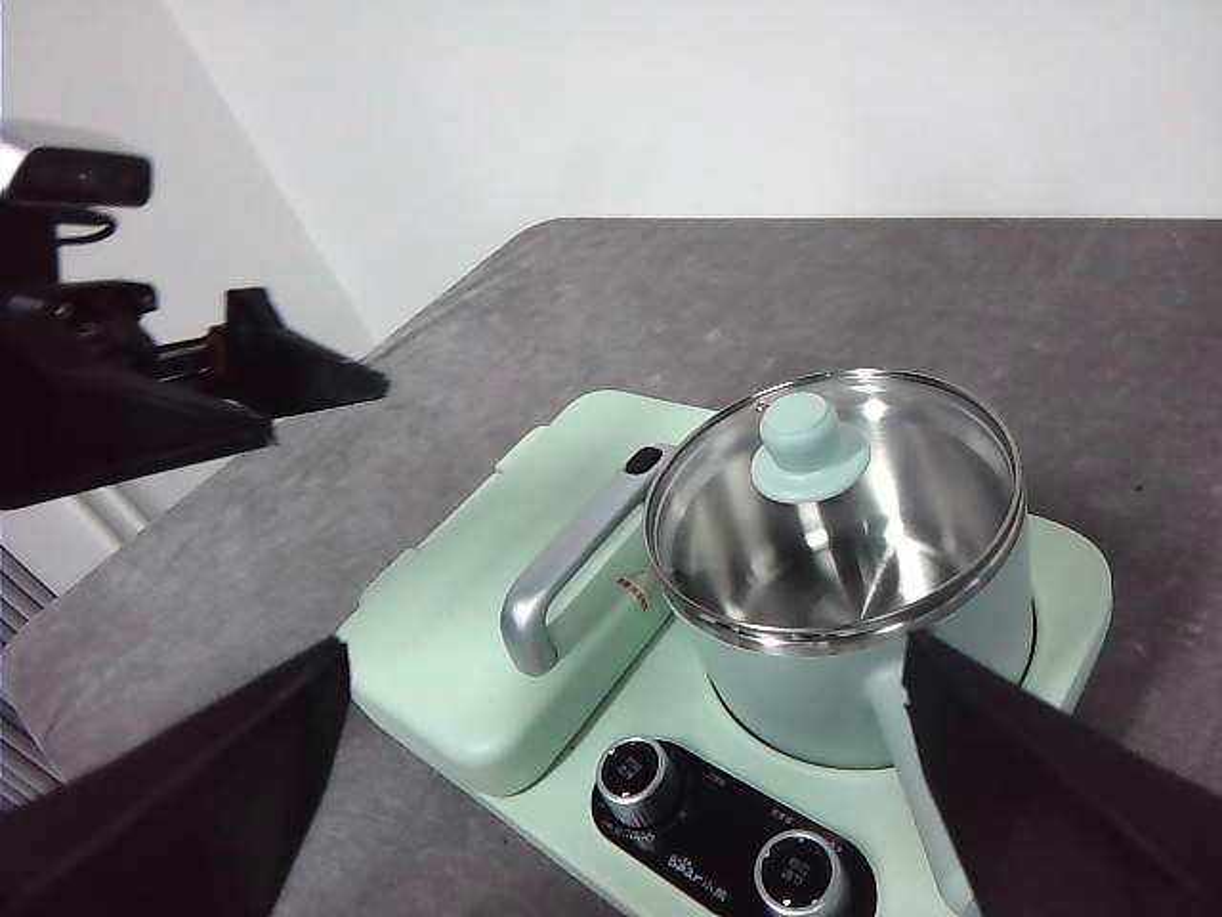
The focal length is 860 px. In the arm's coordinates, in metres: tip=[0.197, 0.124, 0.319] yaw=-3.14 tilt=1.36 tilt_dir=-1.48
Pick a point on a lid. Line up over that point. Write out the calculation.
Lid: at (842, 507)
Spot straight below the gripper: below the picture
Error right in the picture: about 0.038 m
Error up in the picture: about 0.190 m
Picture right, in the arm's axes = (cos(yaw), sin(yaw)) = (cos(-3.14), sin(-3.14)) = (-1.000, -0.002)
Picture up, in the arm's axes = (-sin(yaw), cos(yaw)) = (0.002, -1.000)
Move = error right * picture right + error up * picture up = 0.038 * (-1.000, -0.002) + 0.190 * (0.002, -1.000) = (-0.038, -0.190) m
Goal = tip + move = (0.197, 0.124) + (-0.038, -0.190) = (0.159, -0.066) m
Length of the move = sqrt((-0.038)^2 + (-0.190)^2) = 0.194 m
Lined up before moving (within 0.02 m)? 0.194 >= 0.02, so no
